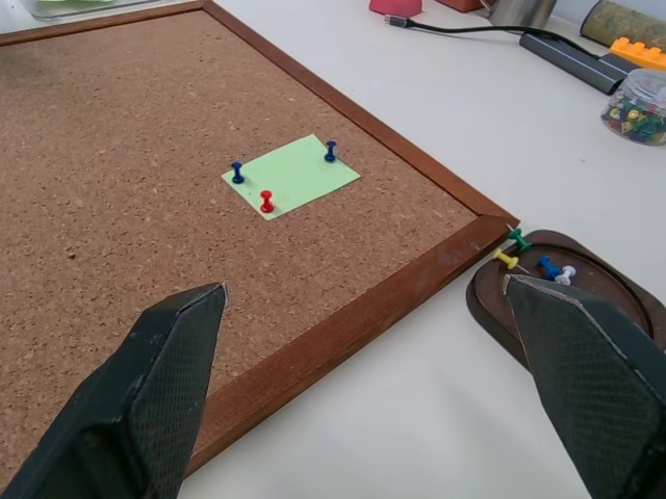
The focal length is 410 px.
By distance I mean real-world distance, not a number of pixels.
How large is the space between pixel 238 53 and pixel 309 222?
0.21 metres

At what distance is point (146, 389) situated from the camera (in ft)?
0.20

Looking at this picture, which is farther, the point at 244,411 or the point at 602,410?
the point at 244,411

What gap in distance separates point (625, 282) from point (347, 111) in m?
0.21

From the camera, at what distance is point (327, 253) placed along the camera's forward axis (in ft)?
0.73

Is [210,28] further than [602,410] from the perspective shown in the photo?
Yes

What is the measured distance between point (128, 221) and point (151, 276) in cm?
4.1

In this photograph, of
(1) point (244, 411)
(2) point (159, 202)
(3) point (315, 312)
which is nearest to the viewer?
(1) point (244, 411)

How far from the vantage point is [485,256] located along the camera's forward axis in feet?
0.80

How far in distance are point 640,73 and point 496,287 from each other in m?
0.33

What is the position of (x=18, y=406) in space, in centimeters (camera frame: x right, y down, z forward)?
(-12.0, 6.1, 15.7)

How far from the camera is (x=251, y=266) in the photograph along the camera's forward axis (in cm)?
21.1

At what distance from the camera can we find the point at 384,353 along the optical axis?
0.20 meters

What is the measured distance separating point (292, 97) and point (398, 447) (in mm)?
257

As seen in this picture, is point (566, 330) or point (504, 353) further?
point (504, 353)

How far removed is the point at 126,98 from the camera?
0.30 meters

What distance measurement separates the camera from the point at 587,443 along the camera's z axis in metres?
0.07

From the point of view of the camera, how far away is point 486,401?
0.19 metres

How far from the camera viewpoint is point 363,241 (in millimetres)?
230

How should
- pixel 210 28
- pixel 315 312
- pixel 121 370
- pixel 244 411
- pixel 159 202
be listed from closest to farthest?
pixel 121 370, pixel 244 411, pixel 315 312, pixel 159 202, pixel 210 28

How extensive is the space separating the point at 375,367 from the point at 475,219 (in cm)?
11.2

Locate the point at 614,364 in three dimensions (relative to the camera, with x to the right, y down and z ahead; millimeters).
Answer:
(46, 19, 65)

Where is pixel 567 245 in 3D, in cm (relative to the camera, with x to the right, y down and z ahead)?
(14.3, -0.2, 24.5)
